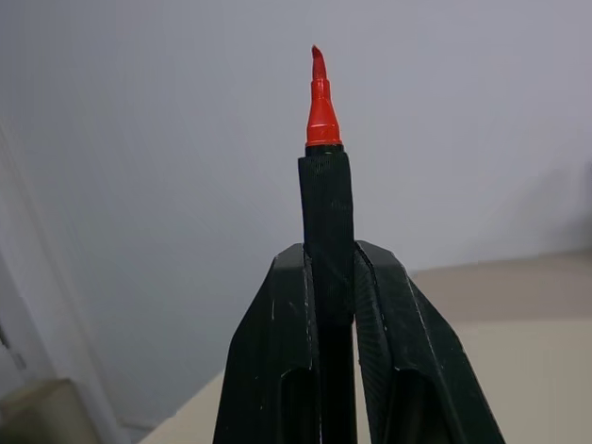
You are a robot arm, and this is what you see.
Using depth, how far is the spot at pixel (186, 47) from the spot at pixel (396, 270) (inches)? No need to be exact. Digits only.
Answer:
32
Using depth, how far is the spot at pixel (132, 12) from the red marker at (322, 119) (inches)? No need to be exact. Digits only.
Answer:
35
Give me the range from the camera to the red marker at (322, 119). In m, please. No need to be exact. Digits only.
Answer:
0.10
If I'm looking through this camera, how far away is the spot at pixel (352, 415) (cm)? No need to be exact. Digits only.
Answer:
9
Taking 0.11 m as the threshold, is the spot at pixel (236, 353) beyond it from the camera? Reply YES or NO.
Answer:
NO
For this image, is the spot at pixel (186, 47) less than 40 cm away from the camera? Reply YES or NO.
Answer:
NO
